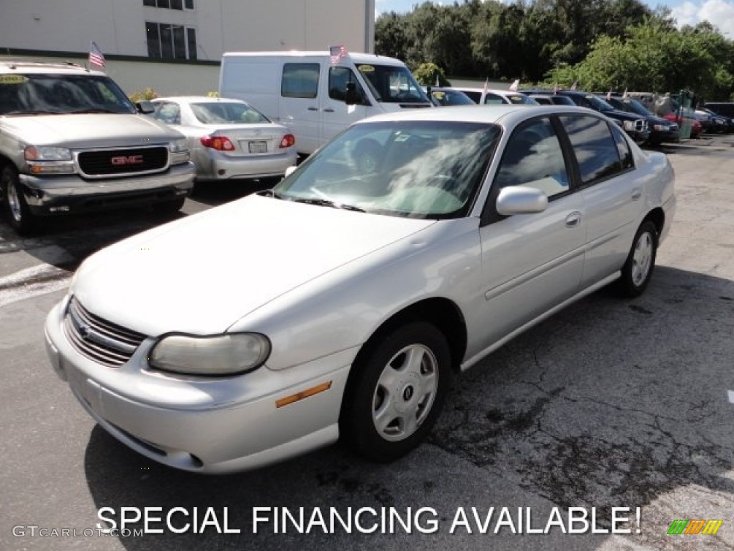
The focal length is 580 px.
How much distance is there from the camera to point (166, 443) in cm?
218

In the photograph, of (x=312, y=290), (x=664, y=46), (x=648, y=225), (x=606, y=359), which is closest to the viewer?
(x=312, y=290)

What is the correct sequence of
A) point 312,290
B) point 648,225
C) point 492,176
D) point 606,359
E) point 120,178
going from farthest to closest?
point 120,178, point 648,225, point 606,359, point 492,176, point 312,290

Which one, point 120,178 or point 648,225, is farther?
point 120,178

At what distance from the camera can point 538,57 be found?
186 ft

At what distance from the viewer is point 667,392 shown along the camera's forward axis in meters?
3.39

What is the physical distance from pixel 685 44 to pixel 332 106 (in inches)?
1151

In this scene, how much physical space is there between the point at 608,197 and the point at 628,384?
4.36 ft

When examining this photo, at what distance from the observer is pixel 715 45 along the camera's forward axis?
145ft

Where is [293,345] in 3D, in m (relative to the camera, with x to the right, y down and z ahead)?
(-0.28, 0.27, 2.21)

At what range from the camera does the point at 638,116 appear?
19.2 meters

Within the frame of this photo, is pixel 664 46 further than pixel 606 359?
Yes

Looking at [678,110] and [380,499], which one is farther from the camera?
[678,110]

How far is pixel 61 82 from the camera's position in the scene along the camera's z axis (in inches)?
284

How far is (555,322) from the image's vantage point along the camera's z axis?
4383 mm

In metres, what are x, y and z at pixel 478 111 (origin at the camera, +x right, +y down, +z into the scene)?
(0.71, -1.04, 3.67)

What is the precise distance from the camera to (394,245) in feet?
8.74

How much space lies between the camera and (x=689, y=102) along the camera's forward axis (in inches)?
1056

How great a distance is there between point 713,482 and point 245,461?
2.09 metres

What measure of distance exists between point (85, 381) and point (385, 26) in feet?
217

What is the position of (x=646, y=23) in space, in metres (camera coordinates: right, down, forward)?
(18.16, -16.33, 37.32)

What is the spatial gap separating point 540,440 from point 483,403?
0.43m

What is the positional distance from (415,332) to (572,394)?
129 cm
